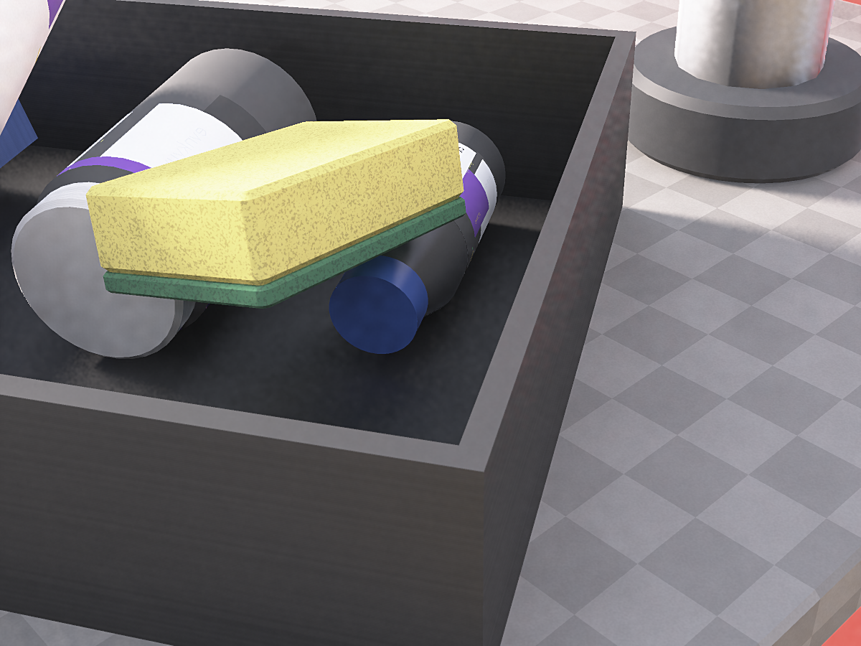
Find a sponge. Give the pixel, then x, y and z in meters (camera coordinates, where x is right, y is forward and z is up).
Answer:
(276, 210), at (-0.040, 0.305, 0.029)

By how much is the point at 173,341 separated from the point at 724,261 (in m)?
0.21

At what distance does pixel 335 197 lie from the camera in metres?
0.32

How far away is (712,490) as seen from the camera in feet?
1.14

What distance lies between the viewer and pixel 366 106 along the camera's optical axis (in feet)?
1.61

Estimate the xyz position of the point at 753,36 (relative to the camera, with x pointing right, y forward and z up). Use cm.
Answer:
(13.4, 49.1, 11.9)

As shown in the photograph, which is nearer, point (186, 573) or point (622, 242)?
point (186, 573)

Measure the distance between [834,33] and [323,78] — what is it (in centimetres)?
31.8

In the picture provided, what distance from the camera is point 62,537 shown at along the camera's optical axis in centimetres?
29.0

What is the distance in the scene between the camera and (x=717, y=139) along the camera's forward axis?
496 mm

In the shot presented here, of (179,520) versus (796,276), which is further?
(796,276)

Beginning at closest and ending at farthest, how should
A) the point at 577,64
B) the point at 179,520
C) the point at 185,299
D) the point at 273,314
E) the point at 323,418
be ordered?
the point at 179,520 < the point at 185,299 < the point at 323,418 < the point at 273,314 < the point at 577,64

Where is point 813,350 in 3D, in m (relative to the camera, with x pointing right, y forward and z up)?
(0.131, 0.404, -0.009)

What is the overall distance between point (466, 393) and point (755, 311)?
0.12 meters

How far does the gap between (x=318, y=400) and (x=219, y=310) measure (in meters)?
0.07

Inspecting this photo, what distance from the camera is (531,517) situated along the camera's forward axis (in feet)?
1.08

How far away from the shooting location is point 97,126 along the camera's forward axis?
0.53m

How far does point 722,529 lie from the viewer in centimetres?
33.3
